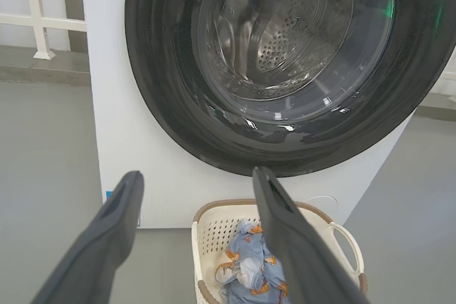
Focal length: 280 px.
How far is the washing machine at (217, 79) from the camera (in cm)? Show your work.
Actual span ≈ 52.3 cm
Endpoints: (91, 79), (436, 79)
Apparent span = 436 - 91 = 345 px
Distance from the camera = focal length * actual span / apparent span = 280 * 52.3 / 345 = 42.4 cm
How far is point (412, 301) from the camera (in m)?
0.561
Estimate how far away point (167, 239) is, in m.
0.607
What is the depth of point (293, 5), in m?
0.419
